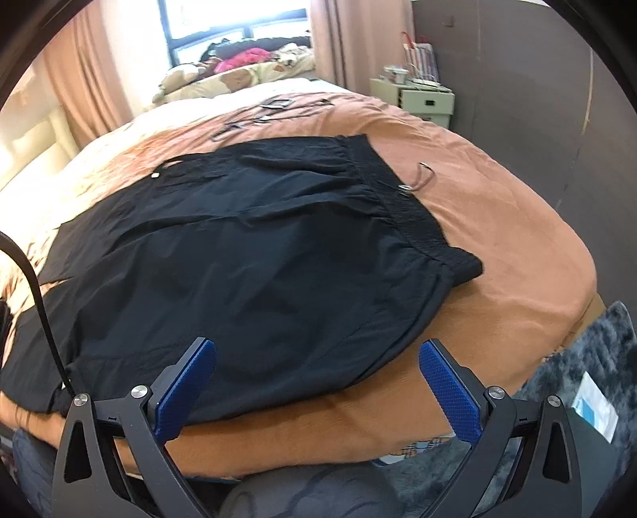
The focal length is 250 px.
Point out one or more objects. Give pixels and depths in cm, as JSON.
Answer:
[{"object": "nightstand", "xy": [422, 99], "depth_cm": 122.8}]

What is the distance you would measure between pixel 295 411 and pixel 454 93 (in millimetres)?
1871

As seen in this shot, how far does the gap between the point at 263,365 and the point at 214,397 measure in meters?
0.04

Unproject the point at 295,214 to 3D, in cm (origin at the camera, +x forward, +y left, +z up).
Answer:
(26.5, 2.4, 6.2)

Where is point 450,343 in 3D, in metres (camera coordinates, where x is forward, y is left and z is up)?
(0.181, -0.105, -0.055)

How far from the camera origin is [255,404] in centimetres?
15.2

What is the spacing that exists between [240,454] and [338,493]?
0.07 m

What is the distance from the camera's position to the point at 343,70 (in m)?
1.27

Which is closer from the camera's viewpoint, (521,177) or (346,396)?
(346,396)

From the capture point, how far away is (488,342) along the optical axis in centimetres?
17.6

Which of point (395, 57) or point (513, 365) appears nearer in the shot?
point (513, 365)

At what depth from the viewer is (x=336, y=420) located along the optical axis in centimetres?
15.3

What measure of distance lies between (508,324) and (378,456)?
0.509 ft

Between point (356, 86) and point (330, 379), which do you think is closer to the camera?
point (330, 379)

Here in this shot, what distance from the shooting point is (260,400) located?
153 millimetres

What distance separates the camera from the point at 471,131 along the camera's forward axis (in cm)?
125.5

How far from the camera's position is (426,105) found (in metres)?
1.26

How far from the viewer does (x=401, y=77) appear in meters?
1.17
